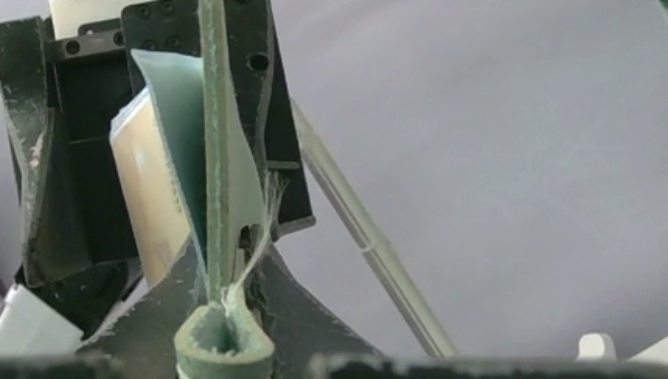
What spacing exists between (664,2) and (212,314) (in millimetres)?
355

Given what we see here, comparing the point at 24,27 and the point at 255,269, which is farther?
the point at 24,27

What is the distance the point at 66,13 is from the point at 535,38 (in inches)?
20.22

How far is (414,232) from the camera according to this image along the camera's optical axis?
0.720 metres

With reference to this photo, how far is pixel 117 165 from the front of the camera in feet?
0.823

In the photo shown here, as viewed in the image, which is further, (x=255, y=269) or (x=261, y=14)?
(x=261, y=14)

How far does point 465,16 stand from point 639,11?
0.530ft

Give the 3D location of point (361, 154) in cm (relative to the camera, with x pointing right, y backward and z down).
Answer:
(2.5, -70.1, -3.6)

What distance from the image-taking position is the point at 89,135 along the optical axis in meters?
0.263

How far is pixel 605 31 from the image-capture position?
68.2cm

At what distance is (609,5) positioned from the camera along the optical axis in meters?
0.676

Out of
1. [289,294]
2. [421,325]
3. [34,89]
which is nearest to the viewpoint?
[289,294]

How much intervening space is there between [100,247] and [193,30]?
93 millimetres

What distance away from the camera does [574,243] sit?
28.54 inches

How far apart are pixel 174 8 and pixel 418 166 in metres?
0.470

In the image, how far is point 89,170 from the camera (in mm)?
254

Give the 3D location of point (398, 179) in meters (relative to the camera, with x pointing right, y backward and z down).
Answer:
(0.063, -0.708, -0.011)

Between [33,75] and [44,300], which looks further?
[44,300]

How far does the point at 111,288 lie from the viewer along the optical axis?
0.344 m

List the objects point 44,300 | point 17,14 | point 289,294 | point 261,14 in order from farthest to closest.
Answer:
point 17,14
point 44,300
point 261,14
point 289,294

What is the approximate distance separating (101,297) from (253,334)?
29.0 centimetres

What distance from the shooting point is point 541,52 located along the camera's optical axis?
684 mm

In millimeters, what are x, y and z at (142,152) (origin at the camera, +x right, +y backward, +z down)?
(-71, -241, -13)
